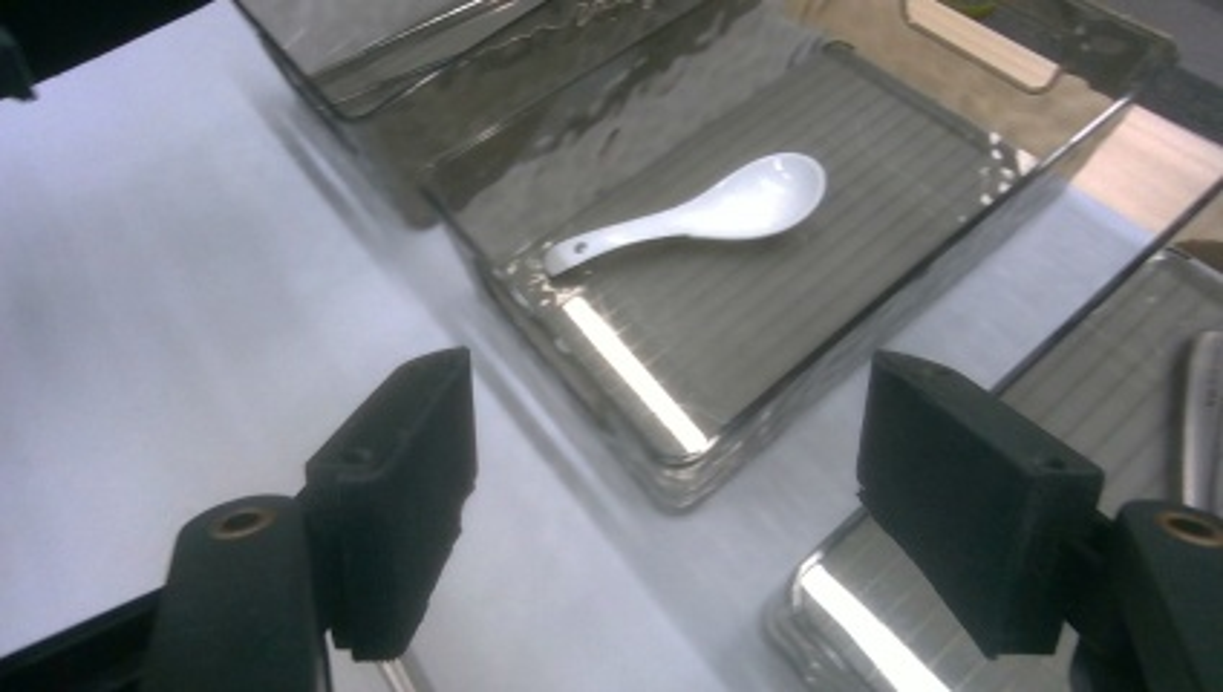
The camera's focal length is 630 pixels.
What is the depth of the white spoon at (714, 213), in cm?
28.9
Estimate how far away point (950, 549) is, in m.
0.08
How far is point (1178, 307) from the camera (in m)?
0.27
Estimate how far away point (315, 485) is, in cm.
6.5
